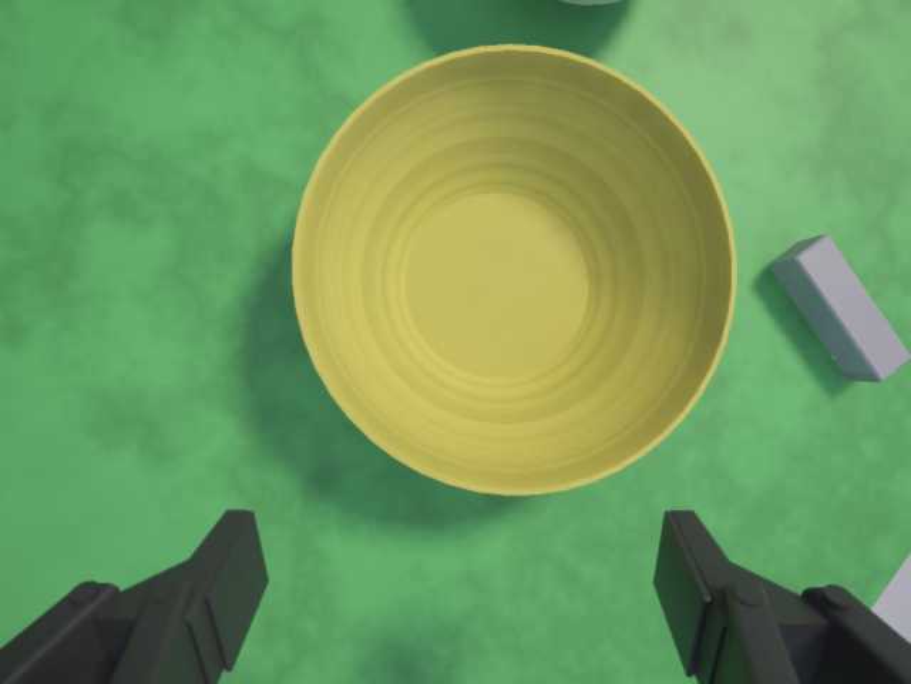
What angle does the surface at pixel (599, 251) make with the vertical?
43 deg

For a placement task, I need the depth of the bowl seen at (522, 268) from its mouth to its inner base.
43 mm

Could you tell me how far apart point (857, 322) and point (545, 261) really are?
115 mm

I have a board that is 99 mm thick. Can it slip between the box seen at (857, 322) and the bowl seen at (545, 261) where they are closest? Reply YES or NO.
NO

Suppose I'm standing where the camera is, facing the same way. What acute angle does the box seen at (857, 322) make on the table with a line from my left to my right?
54 deg

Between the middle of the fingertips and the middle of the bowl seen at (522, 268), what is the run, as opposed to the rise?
72 mm

